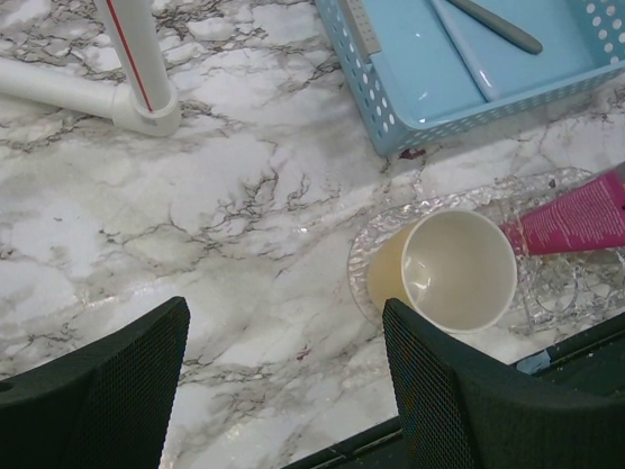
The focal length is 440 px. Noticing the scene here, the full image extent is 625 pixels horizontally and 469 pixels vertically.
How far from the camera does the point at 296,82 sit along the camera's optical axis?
39.7cm

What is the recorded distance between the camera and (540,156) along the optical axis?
436mm

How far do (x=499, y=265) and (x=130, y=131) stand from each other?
0.300 metres

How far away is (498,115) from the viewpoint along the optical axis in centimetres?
39.2

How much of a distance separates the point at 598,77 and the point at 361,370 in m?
0.318

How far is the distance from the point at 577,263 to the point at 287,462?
0.323 m

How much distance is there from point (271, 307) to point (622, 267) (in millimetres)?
347

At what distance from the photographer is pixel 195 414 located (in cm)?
32.8

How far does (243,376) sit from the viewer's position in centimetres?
34.1

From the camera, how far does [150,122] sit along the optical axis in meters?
0.323

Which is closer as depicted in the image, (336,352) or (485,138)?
(336,352)

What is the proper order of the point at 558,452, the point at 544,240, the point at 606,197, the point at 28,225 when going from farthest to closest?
1. the point at 28,225
2. the point at 544,240
3. the point at 606,197
4. the point at 558,452

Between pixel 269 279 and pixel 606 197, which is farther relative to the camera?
pixel 269 279

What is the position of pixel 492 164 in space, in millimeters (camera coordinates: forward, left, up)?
(424, -172, 66)

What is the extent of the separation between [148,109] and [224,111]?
0.079 meters

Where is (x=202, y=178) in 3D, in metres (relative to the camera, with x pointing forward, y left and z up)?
(0.364, 0.090, 0.046)

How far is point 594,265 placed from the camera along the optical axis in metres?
0.426

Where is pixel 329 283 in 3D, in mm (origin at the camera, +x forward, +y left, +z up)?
(369, -14, -42)

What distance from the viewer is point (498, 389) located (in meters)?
0.073

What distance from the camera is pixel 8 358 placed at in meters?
0.309

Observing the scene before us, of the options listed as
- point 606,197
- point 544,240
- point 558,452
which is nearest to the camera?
point 558,452

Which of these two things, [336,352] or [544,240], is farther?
[336,352]

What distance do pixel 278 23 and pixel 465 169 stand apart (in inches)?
8.60
